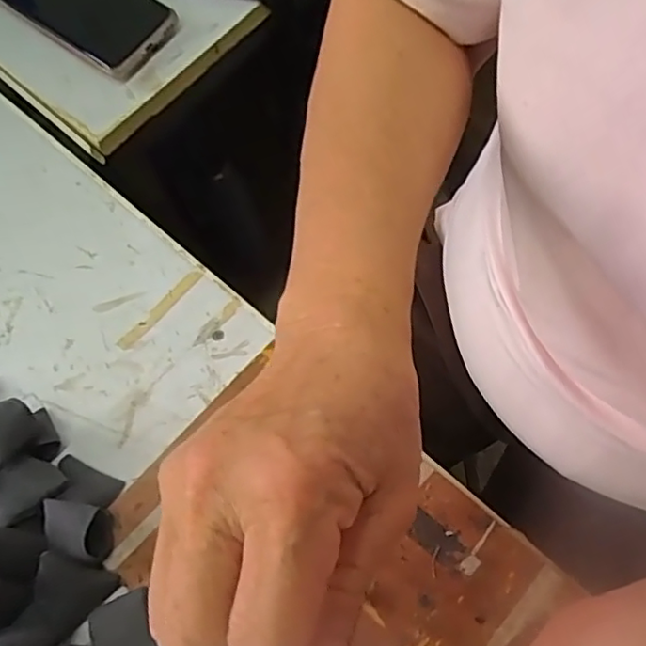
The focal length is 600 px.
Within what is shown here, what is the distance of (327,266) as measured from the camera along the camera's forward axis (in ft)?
0.694

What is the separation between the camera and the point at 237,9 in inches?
20.64

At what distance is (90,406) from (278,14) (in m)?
0.371

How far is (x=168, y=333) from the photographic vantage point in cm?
43.5

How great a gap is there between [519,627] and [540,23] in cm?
31.3

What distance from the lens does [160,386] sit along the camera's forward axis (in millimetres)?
422

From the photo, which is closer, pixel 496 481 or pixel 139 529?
pixel 139 529

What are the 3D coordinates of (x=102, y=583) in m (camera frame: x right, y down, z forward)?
(-0.131, 0.159, 0.365)

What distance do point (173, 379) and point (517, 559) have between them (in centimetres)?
25.5

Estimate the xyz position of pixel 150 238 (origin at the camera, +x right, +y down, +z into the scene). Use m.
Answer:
(-0.124, -0.059, 0.464)

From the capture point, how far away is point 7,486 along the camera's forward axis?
0.373 meters

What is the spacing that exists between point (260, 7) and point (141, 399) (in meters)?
0.341

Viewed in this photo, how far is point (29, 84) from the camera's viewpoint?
0.513 m

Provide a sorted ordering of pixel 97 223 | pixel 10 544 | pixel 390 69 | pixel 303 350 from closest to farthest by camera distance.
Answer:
pixel 303 350 → pixel 390 69 → pixel 10 544 → pixel 97 223

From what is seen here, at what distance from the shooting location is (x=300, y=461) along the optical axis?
140 millimetres

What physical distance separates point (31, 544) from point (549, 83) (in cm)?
36.6

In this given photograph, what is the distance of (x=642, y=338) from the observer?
24.7 centimetres

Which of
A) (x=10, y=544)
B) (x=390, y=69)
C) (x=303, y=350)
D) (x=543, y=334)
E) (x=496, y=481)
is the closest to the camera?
(x=303, y=350)

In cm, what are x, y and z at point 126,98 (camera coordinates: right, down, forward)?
(-15.1, -17.3, 50.6)

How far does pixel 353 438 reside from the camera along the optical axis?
153mm

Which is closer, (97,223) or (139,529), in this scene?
(139,529)

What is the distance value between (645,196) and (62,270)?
394 mm
